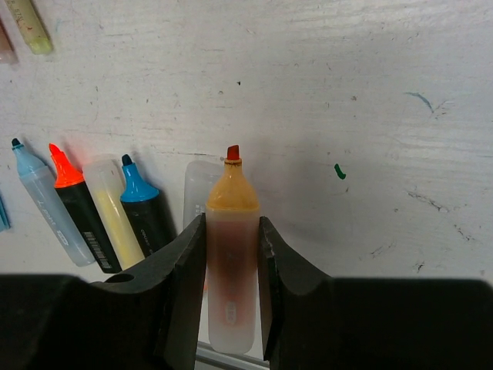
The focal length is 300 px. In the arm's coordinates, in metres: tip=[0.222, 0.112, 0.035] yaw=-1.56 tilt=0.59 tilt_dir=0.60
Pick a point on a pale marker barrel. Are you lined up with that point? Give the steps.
Pale marker barrel: pixel (231, 199)
Spot straight below the gripper: (233, 223)
Gap right in the image ≈ 0.005 m
Gap up in the image ≈ 0.020 m
Image right, in the arm's axes = (cos(yaw), sin(yaw)) = (cos(-1.56), sin(-1.56)) = (0.011, -1.000)
Image up, in the arm's axes = (-sin(yaw), cos(yaw)) = (1.000, 0.011)
Move = gap right × image right + gap up × image up = 0.005 × (0.011, -1.000) + 0.020 × (1.000, 0.011) = (0.020, -0.005) m
Target = tip + move = (0.222, 0.112) + (0.020, -0.005) = (0.242, 0.107) m
Distance to move = √(0.020² + (-0.005)²) = 0.021 m
Lined up (within 0.02 m)? 0.021 ≥ 0.02, so no
